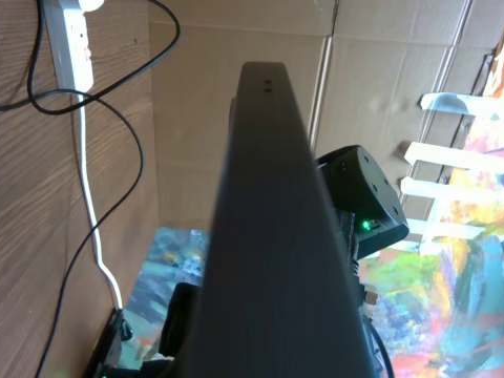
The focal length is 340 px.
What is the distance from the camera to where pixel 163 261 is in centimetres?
117.6

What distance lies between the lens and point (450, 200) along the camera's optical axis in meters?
1.08

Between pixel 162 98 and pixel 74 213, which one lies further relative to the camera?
pixel 162 98

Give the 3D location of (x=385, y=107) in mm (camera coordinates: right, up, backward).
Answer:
(360, 220, -932)

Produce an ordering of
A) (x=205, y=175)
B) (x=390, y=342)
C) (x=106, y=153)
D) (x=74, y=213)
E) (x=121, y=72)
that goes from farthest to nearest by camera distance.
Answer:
(x=390, y=342) > (x=205, y=175) > (x=121, y=72) > (x=106, y=153) > (x=74, y=213)

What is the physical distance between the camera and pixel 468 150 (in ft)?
3.27

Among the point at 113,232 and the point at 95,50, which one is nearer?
the point at 95,50

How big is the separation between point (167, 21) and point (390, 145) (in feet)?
2.25

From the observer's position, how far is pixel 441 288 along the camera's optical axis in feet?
4.14

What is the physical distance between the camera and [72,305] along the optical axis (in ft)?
1.68

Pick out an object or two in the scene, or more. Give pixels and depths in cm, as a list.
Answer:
- socket (70, 48): 41.4 cm

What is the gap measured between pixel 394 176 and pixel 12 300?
97.5 cm

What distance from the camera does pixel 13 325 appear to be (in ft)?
1.23

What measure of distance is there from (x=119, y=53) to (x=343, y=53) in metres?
0.54

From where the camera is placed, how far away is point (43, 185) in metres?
0.41

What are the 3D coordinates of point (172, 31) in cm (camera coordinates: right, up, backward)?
(-19.5, 38.8, -82.8)

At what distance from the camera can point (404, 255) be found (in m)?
1.19

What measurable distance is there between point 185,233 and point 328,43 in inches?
27.87
